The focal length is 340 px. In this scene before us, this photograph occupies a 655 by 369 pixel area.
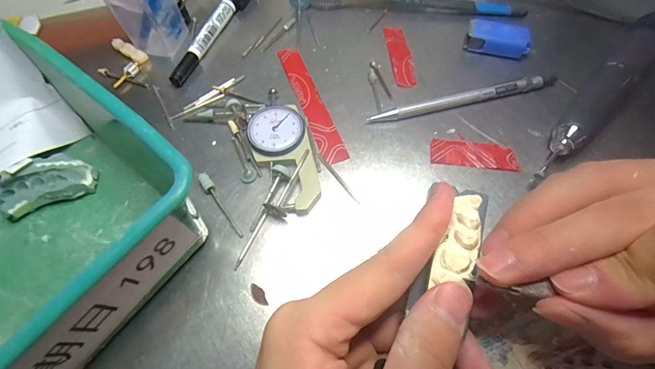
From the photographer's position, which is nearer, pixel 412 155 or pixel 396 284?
pixel 396 284

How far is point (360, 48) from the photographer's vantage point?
275 mm

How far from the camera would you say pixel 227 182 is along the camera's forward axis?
218 millimetres

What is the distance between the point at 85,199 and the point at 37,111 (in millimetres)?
68

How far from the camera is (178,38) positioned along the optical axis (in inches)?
10.81

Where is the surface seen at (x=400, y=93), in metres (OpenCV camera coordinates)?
(0.053, -0.066, 0.251)

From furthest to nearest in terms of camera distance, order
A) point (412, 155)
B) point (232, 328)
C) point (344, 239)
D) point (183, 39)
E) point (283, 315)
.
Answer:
point (183, 39), point (412, 155), point (344, 239), point (232, 328), point (283, 315)

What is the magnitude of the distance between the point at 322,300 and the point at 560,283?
0.273 ft

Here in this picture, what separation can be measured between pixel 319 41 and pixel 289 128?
99 millimetres

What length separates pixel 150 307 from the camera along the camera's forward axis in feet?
0.602

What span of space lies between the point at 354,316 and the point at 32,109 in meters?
0.240

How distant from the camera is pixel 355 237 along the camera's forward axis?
0.203m

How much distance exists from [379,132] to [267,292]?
126mm

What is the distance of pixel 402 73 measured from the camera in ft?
0.844

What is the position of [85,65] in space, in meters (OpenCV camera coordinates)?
(-0.192, -0.095, 0.274)

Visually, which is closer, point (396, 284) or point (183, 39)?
point (396, 284)

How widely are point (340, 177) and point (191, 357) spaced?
128 millimetres

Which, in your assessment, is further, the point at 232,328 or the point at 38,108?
the point at 38,108

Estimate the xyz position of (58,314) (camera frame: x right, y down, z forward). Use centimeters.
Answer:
(-9.5, 4.6, 12.2)

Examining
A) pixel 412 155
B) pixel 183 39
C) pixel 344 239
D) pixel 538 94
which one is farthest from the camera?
pixel 183 39

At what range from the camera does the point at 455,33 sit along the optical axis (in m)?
0.285

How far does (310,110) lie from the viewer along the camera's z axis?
0.803 ft

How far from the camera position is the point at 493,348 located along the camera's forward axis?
0.167m
